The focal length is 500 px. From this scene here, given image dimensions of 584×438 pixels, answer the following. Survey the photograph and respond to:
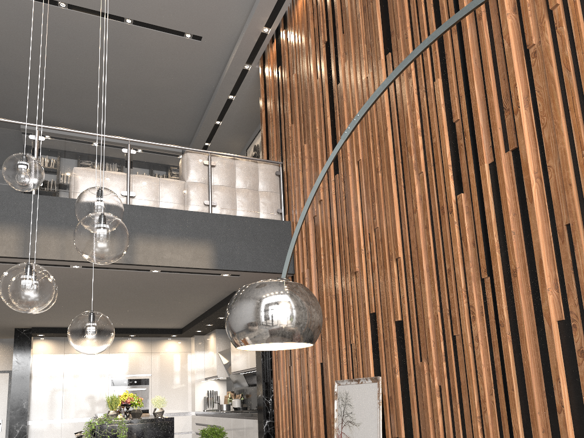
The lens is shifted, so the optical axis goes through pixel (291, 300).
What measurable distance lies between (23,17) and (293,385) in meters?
5.44

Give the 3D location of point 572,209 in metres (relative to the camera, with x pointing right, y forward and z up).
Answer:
(1.34, 2.39, 0.43)

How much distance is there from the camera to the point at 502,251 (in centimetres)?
281

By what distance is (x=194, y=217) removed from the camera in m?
5.11

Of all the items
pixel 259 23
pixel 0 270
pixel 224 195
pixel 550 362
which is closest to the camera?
pixel 550 362

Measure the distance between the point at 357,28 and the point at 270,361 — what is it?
3600 mm

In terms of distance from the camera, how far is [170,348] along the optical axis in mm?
9442

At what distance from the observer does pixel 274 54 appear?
6.26 m

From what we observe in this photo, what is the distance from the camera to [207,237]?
5.13 meters

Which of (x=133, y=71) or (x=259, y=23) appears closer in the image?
(x=259, y=23)

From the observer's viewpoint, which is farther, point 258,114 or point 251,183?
point 258,114

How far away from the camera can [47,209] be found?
4.56m

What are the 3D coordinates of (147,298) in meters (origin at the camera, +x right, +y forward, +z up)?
(-1.84, 6.37, 0.02)

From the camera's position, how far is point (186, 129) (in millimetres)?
8631

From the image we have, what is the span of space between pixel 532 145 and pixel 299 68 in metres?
3.57

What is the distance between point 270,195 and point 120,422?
2847 mm

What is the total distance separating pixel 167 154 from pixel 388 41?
2478 millimetres

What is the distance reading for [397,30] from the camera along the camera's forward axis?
3.77m

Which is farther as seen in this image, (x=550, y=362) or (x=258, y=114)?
(x=258, y=114)

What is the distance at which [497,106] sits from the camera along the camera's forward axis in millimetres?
2869

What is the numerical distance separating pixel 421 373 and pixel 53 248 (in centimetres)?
338

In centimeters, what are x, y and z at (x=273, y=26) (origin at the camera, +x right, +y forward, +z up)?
(-22, 605, 332)

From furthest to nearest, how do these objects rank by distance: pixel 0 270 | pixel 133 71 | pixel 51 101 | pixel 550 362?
pixel 51 101 → pixel 133 71 → pixel 0 270 → pixel 550 362
